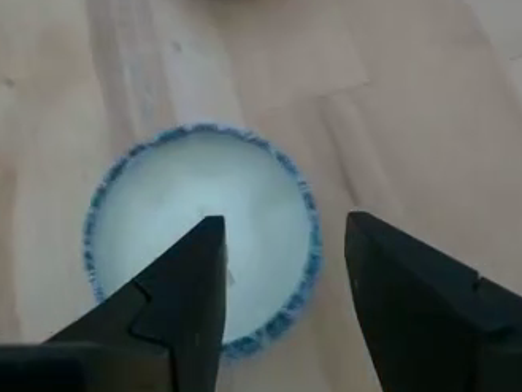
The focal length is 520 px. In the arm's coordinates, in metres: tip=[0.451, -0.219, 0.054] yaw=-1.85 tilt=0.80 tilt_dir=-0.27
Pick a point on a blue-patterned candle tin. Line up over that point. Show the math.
Blue-patterned candle tin: at (265, 226)
Where the gripper would land: (275, 256)
Offset right in the image ~ -0.002 m
Offset up in the image ~ 0.008 m
Image right, in the arm's axes = (cos(yaw), sin(yaw)) = (cos(-1.85), sin(-1.85)) = (-0.276, -0.961)
Image up, in the arm's axes = (-sin(yaw), cos(yaw)) = (0.961, -0.276)
Move = offset right * image right + offset up * image up = -0.002 * (-0.276, -0.961) + 0.008 * (0.961, -0.276) = (0.008, 0.000) m
Goal = tip + move = (0.451, -0.219) + (0.008, 0.000) = (0.459, -0.219) m
Distance to move = sqrt(0.008**2 + 0.000**2) = 0.008 m
Lined up already (within 0.02 m)? 0.008 < 0.02, so yes
